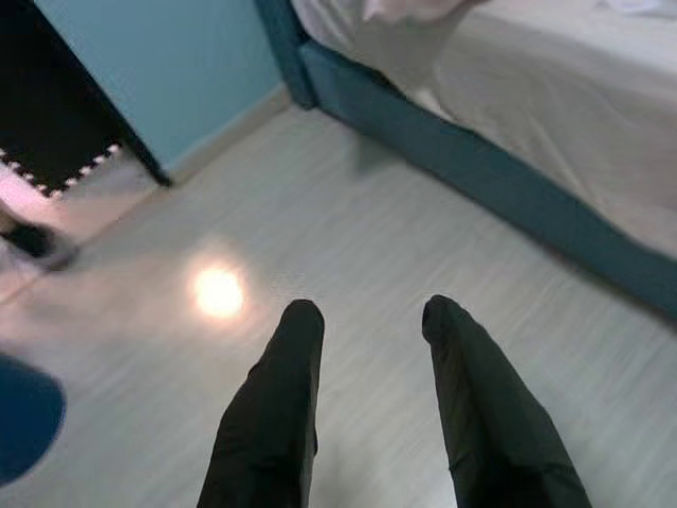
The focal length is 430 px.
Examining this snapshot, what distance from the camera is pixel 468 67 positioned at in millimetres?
687

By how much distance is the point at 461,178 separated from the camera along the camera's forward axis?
91.3 centimetres

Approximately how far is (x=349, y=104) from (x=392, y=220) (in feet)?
1.002

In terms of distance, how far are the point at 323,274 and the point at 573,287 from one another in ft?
1.681

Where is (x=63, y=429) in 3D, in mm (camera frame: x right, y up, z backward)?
(-576, -369, -885)

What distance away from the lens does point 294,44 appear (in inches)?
41.97

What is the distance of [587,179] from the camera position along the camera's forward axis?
64.4 cm

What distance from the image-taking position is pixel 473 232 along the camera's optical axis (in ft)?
3.094

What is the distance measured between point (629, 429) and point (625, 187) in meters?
0.386

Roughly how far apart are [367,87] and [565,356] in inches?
26.12

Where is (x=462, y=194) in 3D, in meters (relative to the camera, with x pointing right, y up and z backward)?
(0.283, 0.135, -1.001)

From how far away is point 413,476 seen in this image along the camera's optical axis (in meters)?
0.701

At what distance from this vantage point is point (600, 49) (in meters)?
0.547

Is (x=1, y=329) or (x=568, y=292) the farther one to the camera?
(x=1, y=329)

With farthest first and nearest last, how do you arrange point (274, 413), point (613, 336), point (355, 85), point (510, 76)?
point (355, 85), point (613, 336), point (510, 76), point (274, 413)

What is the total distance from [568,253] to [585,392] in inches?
10.43

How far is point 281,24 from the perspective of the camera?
1.030 meters

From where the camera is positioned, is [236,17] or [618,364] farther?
[236,17]

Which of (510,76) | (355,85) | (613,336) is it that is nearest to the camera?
(510,76)

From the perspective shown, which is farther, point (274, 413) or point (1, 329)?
point (1, 329)

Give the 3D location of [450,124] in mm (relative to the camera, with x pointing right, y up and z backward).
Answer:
(203, 239, -802)

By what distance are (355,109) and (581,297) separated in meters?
0.645

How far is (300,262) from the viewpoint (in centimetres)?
98.5
